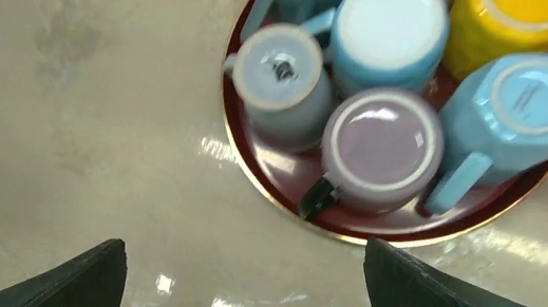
Q1. Suppose I mirror this picture across its horizontal axis. Would the blue handle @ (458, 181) then appear on the left or right?
A1. Right

Q2. If the gripper needs to reach the blue handle, does it go left or right from the camera's viewpoint?
A2. Right

